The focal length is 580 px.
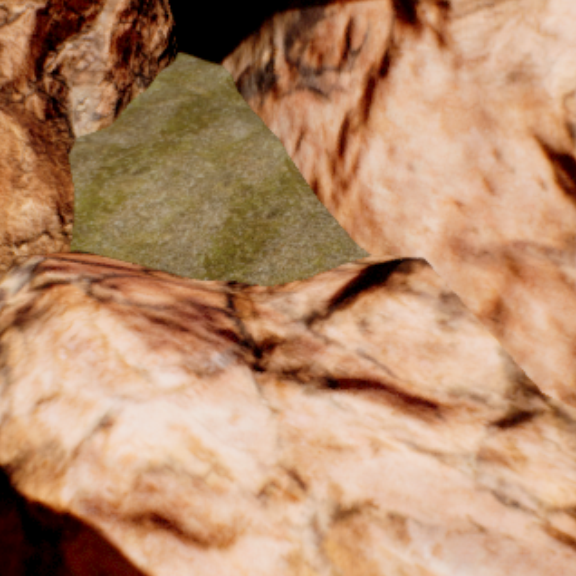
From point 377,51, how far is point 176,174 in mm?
4813

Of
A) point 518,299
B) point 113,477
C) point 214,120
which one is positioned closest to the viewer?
point 113,477

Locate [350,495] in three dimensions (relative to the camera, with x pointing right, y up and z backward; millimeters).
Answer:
(734, -2475, -7264)

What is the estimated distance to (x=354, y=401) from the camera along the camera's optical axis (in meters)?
8.31

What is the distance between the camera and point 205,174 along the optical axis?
12.2 metres

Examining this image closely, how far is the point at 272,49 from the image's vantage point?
13.3m

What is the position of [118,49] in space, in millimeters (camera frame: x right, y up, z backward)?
(-3875, 5452, -12655)

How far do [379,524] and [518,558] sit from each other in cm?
155

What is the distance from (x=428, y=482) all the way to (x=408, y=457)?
40cm

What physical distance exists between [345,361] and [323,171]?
4465 millimetres

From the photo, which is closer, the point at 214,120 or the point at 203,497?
the point at 203,497

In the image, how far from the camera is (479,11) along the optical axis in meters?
8.69

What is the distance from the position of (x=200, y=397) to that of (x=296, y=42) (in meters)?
8.44

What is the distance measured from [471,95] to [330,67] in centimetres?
343

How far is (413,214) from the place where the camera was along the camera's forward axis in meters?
9.88

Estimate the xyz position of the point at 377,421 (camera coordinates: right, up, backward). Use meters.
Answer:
(1.20, -1.78, -8.14)

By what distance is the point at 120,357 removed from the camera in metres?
7.54

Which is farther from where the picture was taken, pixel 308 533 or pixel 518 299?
pixel 518 299

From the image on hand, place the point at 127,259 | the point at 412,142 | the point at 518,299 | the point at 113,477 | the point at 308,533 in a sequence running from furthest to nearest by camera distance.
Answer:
the point at 127,259, the point at 412,142, the point at 518,299, the point at 308,533, the point at 113,477

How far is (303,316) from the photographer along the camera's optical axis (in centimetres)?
927

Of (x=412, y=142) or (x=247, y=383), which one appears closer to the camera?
(x=247, y=383)

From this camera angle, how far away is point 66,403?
710 centimetres

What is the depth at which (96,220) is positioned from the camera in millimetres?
11288
